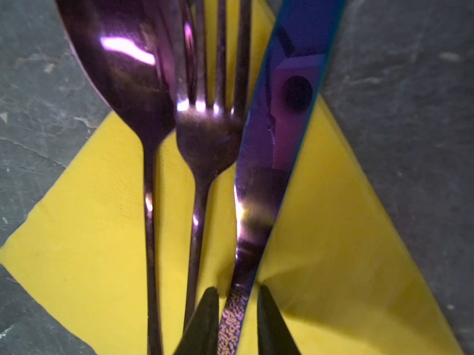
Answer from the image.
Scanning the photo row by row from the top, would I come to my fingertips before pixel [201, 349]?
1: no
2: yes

2: yes

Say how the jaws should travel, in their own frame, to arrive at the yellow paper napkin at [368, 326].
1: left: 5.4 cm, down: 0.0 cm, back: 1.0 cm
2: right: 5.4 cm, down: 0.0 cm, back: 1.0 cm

2: right: 5.4 cm, down: 0.0 cm, back: 1.0 cm

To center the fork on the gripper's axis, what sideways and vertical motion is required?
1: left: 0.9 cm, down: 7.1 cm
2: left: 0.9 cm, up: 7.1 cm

2: left: 0.9 cm, up: 7.1 cm

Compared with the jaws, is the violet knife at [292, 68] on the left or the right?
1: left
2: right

2: right

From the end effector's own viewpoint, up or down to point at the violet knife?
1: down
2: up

2: up

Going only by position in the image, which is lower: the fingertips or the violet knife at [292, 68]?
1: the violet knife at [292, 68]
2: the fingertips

2: the fingertips

